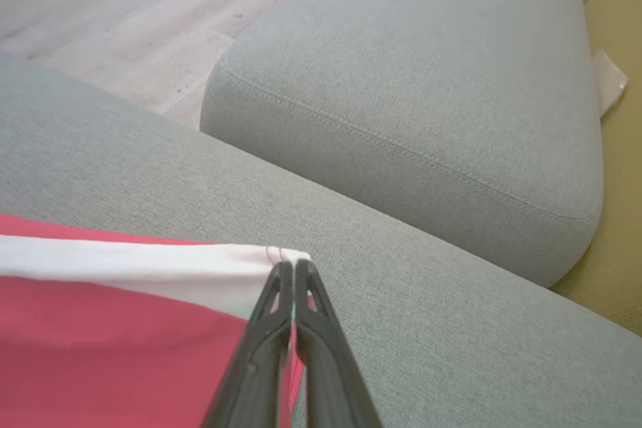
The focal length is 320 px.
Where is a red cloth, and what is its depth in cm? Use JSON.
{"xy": [104, 380], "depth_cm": 17.2}
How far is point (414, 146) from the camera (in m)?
0.384
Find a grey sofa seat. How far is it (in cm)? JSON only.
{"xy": [404, 89], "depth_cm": 41.4}
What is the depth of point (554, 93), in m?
0.452
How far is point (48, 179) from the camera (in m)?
0.259
